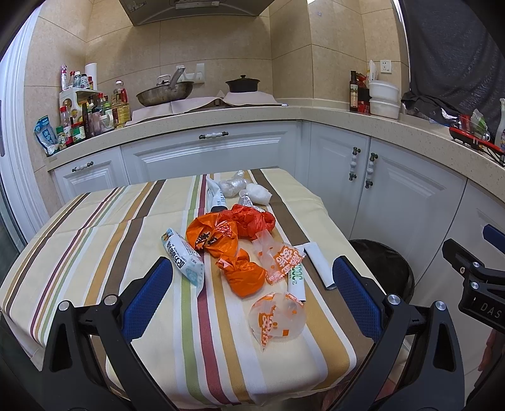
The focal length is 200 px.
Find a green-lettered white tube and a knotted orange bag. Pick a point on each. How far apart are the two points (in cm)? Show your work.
Green-lettered white tube: at (296, 278), depth ≈ 21.1 cm
Knotted orange bag: at (243, 274), depth ≈ 19.5 cm
Gap across the image ≈ 6.2 cm
Depth gap = 21.1 - 19.5 = 1.6 cm
Straight-line distance = √(gap across the image² + depth gap²) = √(6.2² + 1.6²) = 6.4 cm
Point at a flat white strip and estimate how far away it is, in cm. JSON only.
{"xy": [319, 263], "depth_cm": 23.4}
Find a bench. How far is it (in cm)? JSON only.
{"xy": [94, 240], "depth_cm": 29.0}
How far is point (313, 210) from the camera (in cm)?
35.8
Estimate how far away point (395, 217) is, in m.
0.48
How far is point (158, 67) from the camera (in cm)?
91.2
